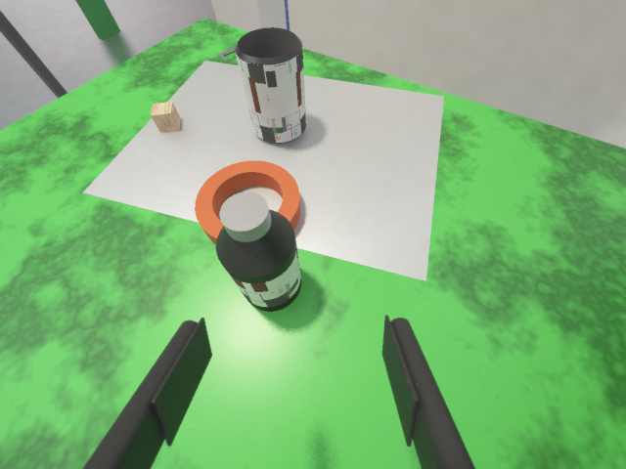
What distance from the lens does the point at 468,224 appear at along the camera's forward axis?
0.305 m

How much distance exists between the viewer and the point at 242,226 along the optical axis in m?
0.165

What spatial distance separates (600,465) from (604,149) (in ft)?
1.193

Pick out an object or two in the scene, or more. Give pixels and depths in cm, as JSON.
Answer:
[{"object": "can", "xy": [273, 82], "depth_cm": 30.1}, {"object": "bottle", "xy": [259, 251], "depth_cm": 18.1}, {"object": "cube", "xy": [165, 116], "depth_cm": 37.7}, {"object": "hex key", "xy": [225, 54], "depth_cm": 49.7}]

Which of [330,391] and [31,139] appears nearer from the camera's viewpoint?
[330,391]

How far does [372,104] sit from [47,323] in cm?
46.7

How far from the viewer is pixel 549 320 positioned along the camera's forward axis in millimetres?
250

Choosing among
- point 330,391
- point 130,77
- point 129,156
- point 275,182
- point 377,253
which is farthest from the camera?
point 130,77

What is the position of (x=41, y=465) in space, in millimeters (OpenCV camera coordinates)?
(-200, 170, 204)

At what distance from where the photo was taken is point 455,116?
40.0 cm

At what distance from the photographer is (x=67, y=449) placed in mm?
209

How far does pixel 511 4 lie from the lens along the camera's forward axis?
1.769 ft

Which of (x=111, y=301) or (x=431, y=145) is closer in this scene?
(x=111, y=301)

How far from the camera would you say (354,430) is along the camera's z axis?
0.212m

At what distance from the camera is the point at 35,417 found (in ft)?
0.721

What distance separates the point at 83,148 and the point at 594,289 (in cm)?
62.0

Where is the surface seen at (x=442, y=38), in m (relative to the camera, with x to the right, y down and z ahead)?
(0.299, -0.453, 0.640)

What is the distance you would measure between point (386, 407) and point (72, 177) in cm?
44.1
